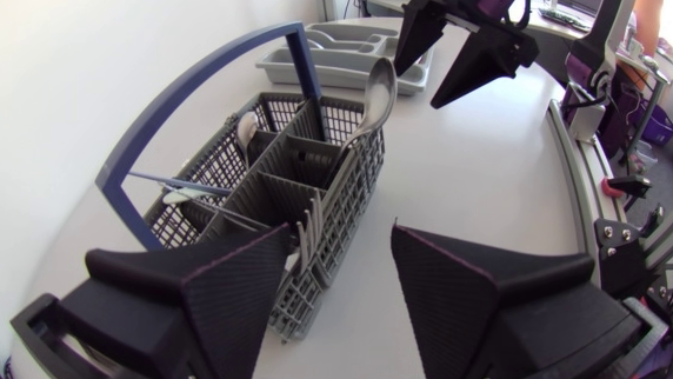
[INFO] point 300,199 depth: 0.226 m.
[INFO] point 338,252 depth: 0.250 m.
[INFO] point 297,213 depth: 0.243 m.
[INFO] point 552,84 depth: 0.456 m.
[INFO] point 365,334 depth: 0.228 m.
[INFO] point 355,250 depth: 0.288 m.
